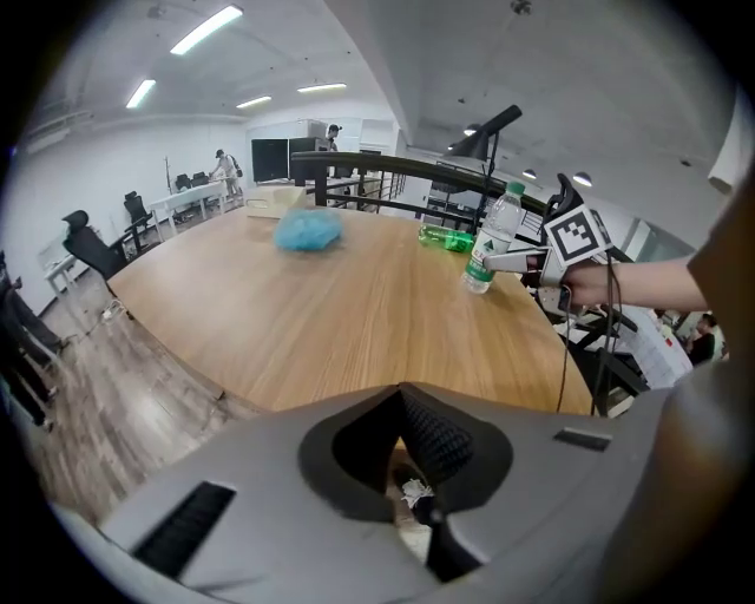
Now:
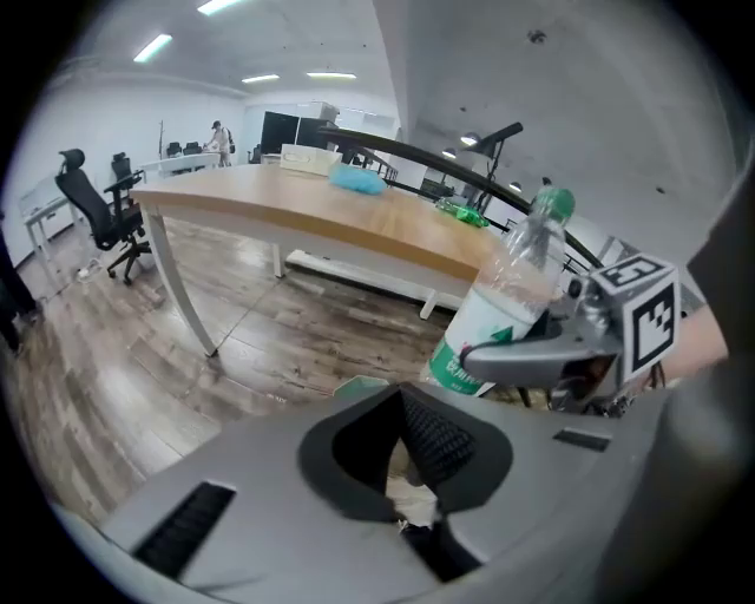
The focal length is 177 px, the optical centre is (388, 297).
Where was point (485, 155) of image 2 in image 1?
[476, 154]
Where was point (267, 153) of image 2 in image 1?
[262, 181]
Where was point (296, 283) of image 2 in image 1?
hidden
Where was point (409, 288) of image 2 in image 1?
hidden
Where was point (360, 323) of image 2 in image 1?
hidden
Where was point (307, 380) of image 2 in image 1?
hidden
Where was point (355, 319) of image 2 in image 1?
hidden
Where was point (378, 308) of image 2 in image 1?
hidden
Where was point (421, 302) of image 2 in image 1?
hidden
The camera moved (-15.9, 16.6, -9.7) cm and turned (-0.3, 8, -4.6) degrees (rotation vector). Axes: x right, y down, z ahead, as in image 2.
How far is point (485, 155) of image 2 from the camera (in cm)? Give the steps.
In image 1: (476, 154)
Lens distortion: too large to triangulate
Depth by eye ~ 55.5 cm
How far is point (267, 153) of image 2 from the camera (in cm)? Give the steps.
In image 1: (262, 181)
Lens distortion: too large to triangulate
Depth by eye ~ 132.5 cm
